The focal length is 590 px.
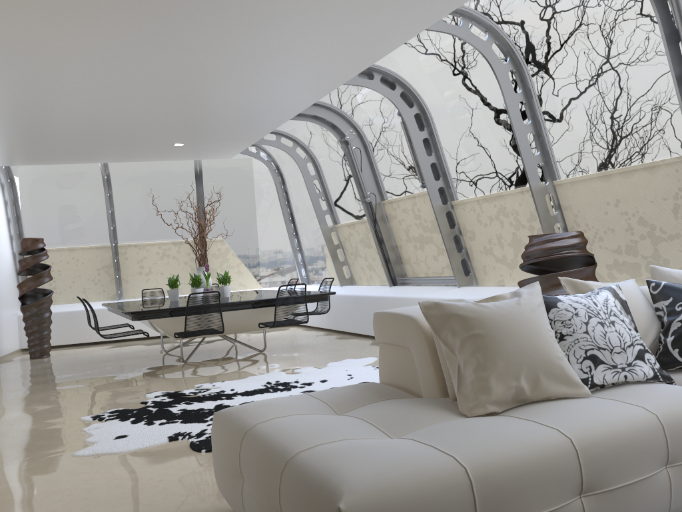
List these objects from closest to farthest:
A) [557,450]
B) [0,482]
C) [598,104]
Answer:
1. [557,450]
2. [0,482]
3. [598,104]

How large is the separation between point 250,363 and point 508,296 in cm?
478

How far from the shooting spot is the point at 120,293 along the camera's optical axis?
10.8m

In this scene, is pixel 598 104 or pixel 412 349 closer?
pixel 412 349

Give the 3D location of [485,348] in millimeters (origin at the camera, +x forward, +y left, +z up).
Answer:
(2450, -601, -383)

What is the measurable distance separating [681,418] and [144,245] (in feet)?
31.7

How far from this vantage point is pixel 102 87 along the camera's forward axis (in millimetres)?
5484

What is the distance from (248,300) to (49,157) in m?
3.91

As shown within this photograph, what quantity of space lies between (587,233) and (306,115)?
13.2ft

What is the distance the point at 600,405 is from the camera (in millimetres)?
2332

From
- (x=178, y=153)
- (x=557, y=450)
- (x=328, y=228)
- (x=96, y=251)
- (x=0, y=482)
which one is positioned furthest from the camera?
(x=96, y=251)

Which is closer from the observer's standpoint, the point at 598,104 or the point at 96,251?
the point at 598,104

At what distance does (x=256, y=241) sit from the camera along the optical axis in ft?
36.6

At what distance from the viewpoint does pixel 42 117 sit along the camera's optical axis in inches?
250

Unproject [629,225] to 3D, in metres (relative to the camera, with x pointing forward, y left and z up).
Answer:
(5.00, -2.44, 0.26)

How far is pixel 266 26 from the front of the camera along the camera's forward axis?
4.37 m

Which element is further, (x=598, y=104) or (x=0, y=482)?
(x=598, y=104)

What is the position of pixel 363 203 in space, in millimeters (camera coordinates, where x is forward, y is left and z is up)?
(8180, -309, 733)

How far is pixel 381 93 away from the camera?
6575mm

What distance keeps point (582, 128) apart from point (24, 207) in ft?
29.5

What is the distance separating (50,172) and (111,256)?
1.72m

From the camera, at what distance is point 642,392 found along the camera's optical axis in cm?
247

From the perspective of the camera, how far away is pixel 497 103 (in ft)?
19.2
